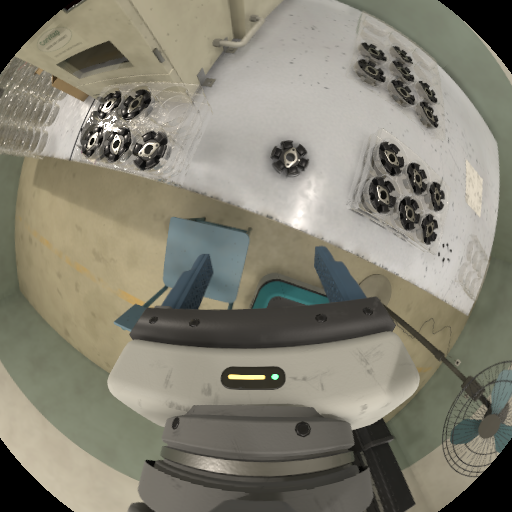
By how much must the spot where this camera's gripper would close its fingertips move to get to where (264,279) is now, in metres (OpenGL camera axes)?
(0.042, -0.129, -0.897)

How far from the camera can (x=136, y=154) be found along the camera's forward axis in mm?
240

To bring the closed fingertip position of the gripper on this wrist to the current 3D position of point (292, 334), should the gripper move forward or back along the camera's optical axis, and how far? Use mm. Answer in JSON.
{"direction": "back", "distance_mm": 102}

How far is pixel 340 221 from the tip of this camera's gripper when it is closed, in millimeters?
251

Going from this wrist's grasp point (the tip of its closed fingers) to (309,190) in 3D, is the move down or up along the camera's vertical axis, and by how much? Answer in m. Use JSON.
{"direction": "up", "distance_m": 0.126}

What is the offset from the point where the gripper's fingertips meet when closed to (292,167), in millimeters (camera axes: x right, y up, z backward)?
(58, 158, -139)

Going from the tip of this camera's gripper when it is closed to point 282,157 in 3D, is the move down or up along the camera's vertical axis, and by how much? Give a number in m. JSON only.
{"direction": "up", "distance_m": 0.177}

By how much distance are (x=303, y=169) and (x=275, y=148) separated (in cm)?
6.3

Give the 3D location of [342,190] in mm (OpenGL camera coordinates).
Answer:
(170, 129, -330)

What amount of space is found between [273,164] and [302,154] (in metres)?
0.057

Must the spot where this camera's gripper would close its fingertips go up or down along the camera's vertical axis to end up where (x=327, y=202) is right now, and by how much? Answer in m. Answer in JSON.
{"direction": "up", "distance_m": 0.106}

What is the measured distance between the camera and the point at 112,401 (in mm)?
1168

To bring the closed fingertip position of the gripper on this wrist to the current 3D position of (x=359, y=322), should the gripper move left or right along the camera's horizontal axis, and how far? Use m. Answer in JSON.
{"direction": "right", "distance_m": 0.034}

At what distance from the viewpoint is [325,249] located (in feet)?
0.482

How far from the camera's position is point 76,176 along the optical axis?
3.314ft

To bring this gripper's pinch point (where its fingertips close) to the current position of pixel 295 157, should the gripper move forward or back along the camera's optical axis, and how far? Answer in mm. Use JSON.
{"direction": "forward", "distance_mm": 136}

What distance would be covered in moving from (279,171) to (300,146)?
63mm

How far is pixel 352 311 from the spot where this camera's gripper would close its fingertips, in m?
0.104

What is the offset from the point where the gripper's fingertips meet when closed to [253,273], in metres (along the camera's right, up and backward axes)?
(-0.021, -0.106, -1.017)

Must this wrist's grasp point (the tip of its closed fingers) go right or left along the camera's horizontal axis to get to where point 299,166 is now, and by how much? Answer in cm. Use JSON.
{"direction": "right", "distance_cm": 7.2}
